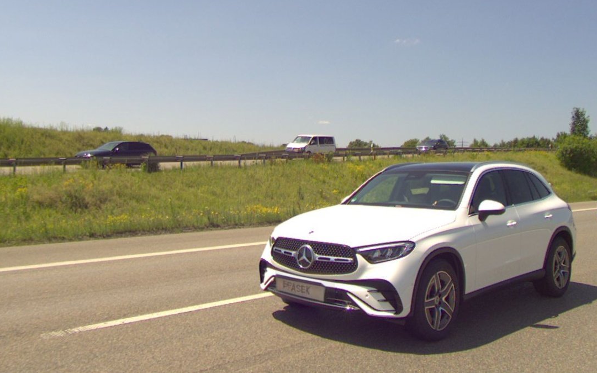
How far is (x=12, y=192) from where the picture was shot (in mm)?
17189

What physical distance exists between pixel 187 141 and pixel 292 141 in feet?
27.7

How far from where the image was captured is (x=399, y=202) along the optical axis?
6342 millimetres

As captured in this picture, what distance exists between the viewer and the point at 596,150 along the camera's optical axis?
2550 inches

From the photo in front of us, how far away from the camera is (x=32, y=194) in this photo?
1692cm

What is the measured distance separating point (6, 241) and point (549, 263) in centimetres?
1027

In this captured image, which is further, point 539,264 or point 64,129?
point 64,129

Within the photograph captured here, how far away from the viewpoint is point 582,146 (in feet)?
206

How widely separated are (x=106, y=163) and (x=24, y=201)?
6.66 m

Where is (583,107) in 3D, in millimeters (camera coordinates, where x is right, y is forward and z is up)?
(34155, 70471, 9297)

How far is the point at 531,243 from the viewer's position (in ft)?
21.6

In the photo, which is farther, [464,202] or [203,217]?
[203,217]

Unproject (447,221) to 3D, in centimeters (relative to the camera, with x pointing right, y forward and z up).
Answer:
(141, 546, -32)

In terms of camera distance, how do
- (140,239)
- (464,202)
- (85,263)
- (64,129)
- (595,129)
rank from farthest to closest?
(595,129) → (64,129) → (140,239) → (85,263) → (464,202)

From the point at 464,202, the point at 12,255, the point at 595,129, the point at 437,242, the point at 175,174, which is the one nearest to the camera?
the point at 437,242

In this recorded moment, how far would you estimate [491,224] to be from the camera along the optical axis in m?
5.90

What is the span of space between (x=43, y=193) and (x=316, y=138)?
28.2 m

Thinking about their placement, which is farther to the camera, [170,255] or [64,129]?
[64,129]

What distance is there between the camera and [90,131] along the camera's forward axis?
37.0 metres

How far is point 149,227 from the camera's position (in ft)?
45.7

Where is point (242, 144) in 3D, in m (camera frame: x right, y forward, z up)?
(-5.05, 47.80, 3.53)

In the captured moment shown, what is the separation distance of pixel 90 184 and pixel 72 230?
278 inches

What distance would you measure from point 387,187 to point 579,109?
71630mm
